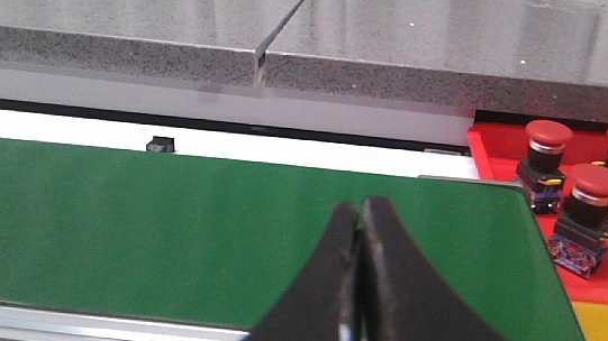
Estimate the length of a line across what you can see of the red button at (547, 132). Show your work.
Actual size ~ 3.6 cm
Opposite edges: (526, 127), (571, 138)
Size in pixels = sqrt((571 - 526)**2 + (138 - 127)**2) = 46 px
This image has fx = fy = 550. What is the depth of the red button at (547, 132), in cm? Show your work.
Depth = focal length * actual size / size in pixels = 550 * 3.6 / 46 = 43.0 cm
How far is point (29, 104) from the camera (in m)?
0.593
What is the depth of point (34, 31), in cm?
54.5
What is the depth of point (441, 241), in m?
0.325
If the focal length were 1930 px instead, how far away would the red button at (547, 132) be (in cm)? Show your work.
Depth = focal length * actual size / size in pixels = 1930 * 3.6 / 46 = 151.0 cm
